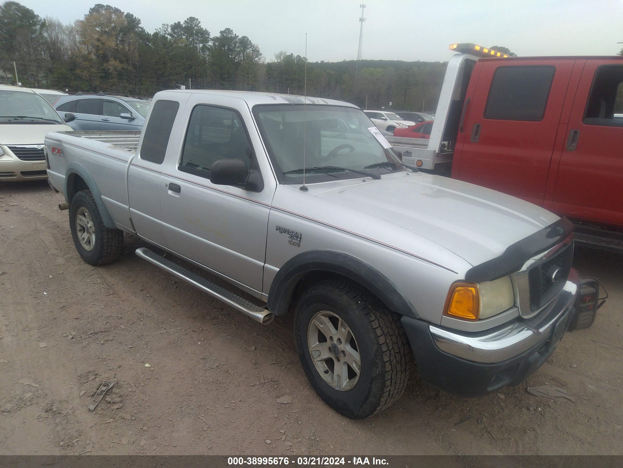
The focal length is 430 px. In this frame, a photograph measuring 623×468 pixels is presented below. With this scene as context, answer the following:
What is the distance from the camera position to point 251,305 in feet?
10.1

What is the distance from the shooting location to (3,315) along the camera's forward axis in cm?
376

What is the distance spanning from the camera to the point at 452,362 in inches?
82.8

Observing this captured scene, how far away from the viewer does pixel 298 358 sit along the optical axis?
10.4 feet

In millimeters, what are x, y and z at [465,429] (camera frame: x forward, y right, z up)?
(2637, 953, -1204)

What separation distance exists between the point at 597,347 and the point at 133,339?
3.80m

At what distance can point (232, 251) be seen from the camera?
307 centimetres

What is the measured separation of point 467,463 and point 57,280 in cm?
418

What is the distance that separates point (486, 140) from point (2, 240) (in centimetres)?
611

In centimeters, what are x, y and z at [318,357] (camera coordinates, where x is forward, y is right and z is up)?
(275, 5, -79)

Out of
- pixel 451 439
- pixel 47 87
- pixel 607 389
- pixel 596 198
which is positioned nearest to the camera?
pixel 451 439

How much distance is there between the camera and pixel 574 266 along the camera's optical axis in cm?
502

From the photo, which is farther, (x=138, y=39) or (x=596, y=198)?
(x=138, y=39)

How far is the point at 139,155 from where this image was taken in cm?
390

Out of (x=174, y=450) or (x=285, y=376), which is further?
(x=285, y=376)

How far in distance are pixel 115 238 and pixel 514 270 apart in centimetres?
397

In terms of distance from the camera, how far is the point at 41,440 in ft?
8.01

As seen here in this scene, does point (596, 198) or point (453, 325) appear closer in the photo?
point (453, 325)

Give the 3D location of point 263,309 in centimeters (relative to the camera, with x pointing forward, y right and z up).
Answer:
(300, -34, -53)

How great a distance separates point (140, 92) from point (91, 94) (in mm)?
16204

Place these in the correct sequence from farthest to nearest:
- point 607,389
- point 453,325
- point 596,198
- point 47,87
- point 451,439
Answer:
1. point 47,87
2. point 596,198
3. point 607,389
4. point 451,439
5. point 453,325

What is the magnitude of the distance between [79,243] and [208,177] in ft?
8.27

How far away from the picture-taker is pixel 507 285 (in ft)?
7.32
